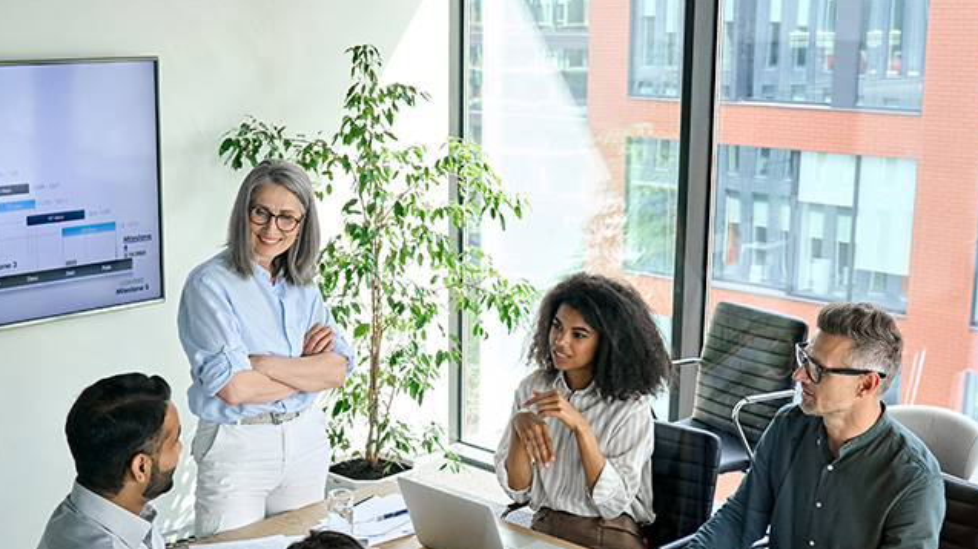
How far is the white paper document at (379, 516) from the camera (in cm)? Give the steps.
Edges: (352, 527), (413, 528)
True size ≈ 16.3 cm
Apparent size = √((413 − 352)² + (528 − 527)²) = 61 px
Focal length ≈ 1210 px
Depth = focal length × true size / apparent size = 1210 × 16.3 / 61 = 323.3 cm
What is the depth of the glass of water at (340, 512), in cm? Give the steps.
Edges: (341, 488), (340, 532)
True size ≈ 11.2 cm
Apparent size = √((341 − 340)² + (532 − 488)²) = 44 px
Depth = focal length × true size / apparent size = 1210 × 11.2 / 44 = 308.0 cm
